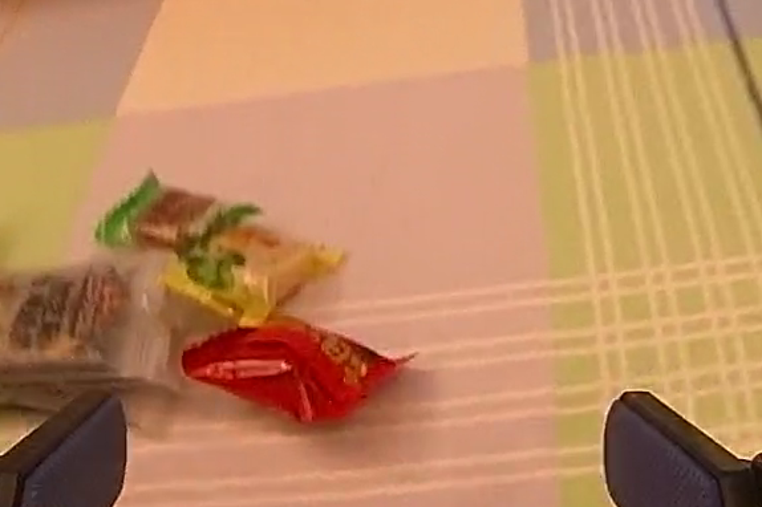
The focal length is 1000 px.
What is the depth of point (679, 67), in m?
0.323
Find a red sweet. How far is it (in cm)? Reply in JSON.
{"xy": [295, 370], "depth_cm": 23.3}
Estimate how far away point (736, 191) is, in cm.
27.6
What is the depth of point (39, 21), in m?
0.417
